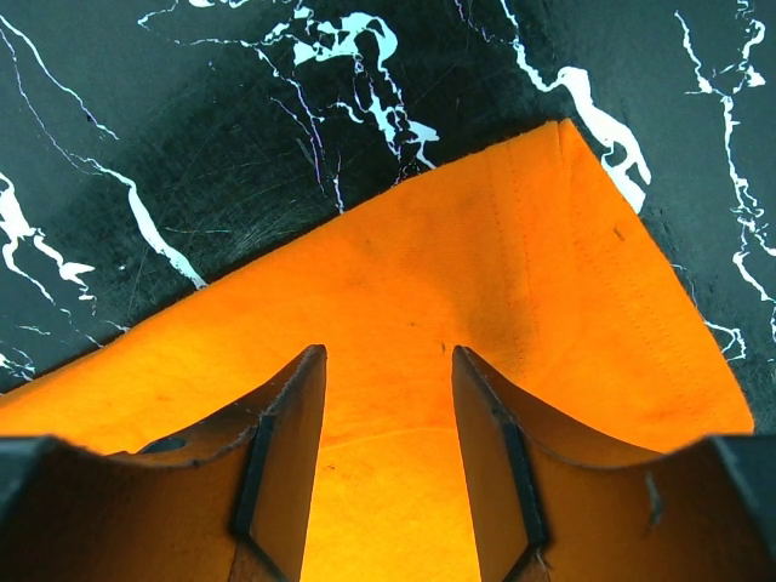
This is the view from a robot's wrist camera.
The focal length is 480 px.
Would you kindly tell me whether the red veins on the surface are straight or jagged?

The veins are mostly white, not red, and they're jagged.

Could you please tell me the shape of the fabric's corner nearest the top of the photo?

Pointed, roughly a right angle.

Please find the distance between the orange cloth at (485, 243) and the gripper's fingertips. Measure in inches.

1.9 inches from the fingertips.

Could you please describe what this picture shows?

A bright piece of orange fabric lies on a dark, marble-patterned surface with white veins, with two dark gripper fingers reaching in from the bottom.

